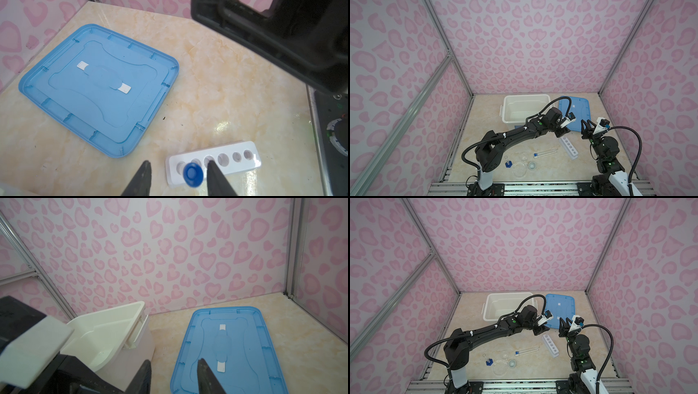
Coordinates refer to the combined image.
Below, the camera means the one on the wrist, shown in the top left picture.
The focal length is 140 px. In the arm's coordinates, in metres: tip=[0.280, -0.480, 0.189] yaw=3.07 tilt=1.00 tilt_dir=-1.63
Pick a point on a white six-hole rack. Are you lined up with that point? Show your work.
White six-hole rack: pixel (230, 169)
Where the gripper would land, going straight down: (179, 173)
Offset right in the picture ≈ 0.078 m
Offset up in the picture ≈ 0.002 m
Picture right, in the arm's axes = (cos(yaw), sin(yaw)) = (cos(3.07), sin(3.07)) = (-0.997, 0.072)
Picture up, in the arm's axes = (-sin(yaw), cos(yaw)) = (-0.072, -0.997)
Move = offset right × picture right + offset up × picture up = 0.078 × (-0.997, 0.072) + 0.002 × (-0.072, -0.997) = (-0.078, 0.004) m
Goal = tip + move = (0.280, -0.480) + (-0.078, 0.004) = (0.202, -0.476) m
Distance to move = √((-0.078)² + 0.004²) = 0.078 m
Lined up (within 0.02 m)? 0.078 ≥ 0.02, so no
